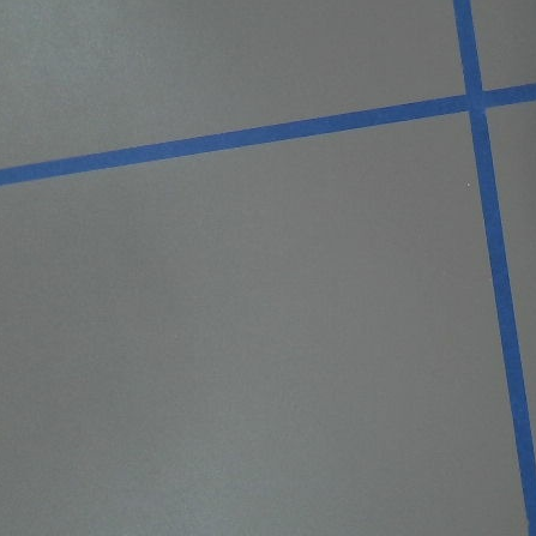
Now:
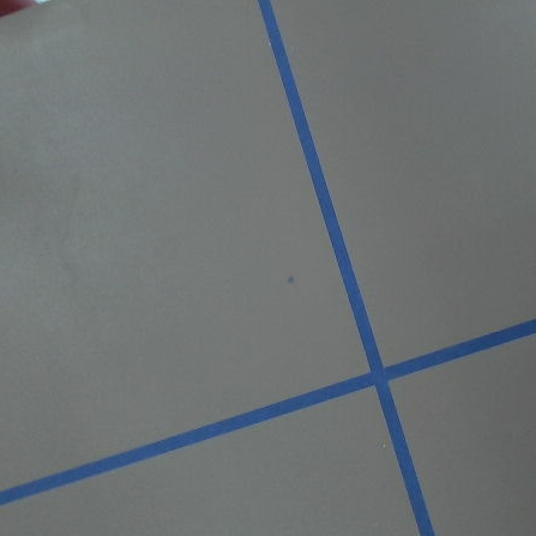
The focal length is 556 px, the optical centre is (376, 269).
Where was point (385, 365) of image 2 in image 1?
[485, 88]
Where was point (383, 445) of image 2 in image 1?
[466, 182]
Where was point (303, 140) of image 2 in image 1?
out of view
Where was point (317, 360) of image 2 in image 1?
[401, 69]
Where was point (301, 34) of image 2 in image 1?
out of view
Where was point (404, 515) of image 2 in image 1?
[478, 264]
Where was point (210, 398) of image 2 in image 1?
[263, 97]
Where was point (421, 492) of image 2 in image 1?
[503, 242]
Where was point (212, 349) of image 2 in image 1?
[272, 37]
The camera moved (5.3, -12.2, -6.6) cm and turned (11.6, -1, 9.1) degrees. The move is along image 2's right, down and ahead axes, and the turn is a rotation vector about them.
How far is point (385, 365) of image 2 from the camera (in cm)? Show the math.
Same point in image 1: (485, 88)
Lens distortion: small
Without the rotation = (485, 88) rotated by (-11.6, 1, -9.1) degrees = (470, 191)
Parallax in y = 191 - 365 = -174 px
Pixels from centre = 191 - 269 = -78 px
Depth = (focal length * move down - pixels from centre * move ahead) / parallax = (556 * (-12.2) - (-78) * (-6.6)) / (-174) = (-6783.2 - 514.8) / (-174) = -7298 / (-174) = 41.9 cm
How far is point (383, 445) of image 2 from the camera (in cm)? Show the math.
Same point in image 1: (466, 182)
Lens distortion: small
Without the rotation = (466, 182) rotated by (-11.6, 1, -9.1) degrees = (469, 281)
Parallax in y = 281 - 445 = -164 px
Pixels from centre = 281 - 269 = 12 px
Depth = (focal length * move down - pixels from centre * move ahead) / parallax = (556 * (-12.2) - 12 * (-6.6)) / (-164) = (-6783.2 - (-79.2)) / (-164) = -6704 / (-164) = 40.9 cm
